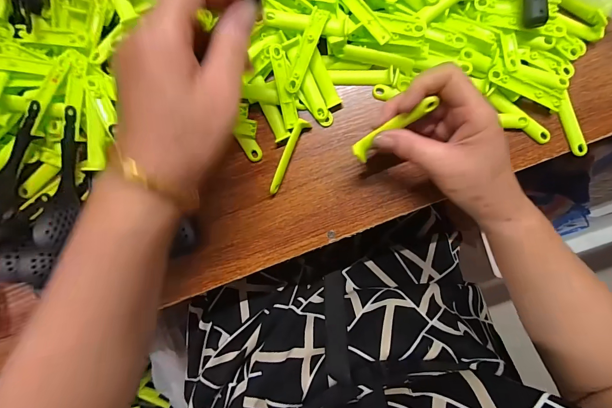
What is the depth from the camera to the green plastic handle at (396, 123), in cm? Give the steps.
Edges: (355, 157), (434, 96)
True size across the line of sight: about 8.1 cm
Size in the image = sqrt((434 - 355)^2 + (157 - 96)^2) = 100 px
Focal length: about 330 px
Distance = focal length * true size / size in the image = 330 * 8.1 / 100 = 26.7 cm
